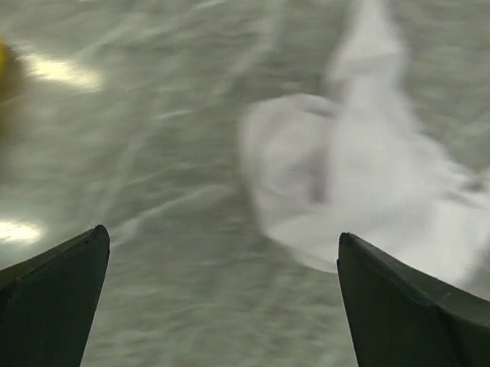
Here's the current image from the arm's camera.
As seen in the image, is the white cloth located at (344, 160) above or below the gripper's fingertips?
Above
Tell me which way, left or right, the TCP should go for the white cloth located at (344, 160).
Right
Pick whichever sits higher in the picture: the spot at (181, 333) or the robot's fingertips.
The robot's fingertips
